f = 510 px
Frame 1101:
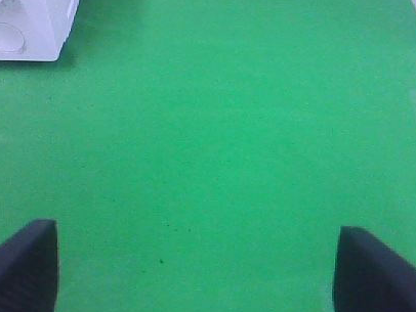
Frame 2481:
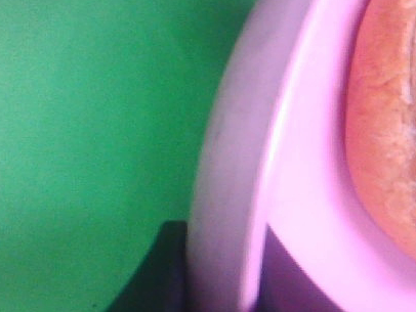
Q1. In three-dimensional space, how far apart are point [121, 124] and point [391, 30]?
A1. 123 mm

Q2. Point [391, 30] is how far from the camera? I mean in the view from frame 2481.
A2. 131 mm

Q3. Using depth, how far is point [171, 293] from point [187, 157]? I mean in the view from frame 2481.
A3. 161 mm

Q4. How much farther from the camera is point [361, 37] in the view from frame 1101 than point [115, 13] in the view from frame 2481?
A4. 371 mm

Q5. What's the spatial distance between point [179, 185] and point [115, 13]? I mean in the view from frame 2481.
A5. 87 mm

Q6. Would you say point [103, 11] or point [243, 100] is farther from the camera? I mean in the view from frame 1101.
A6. Point [103, 11]

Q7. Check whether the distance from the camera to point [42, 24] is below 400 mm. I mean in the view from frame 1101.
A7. No

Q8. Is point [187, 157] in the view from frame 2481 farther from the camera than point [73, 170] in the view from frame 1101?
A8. No

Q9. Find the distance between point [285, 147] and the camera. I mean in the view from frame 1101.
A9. 477 mm

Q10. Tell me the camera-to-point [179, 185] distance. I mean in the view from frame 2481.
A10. 247 mm

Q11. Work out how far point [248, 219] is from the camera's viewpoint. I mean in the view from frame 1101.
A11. 429 mm

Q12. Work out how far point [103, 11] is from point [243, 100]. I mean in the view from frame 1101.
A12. 208 mm

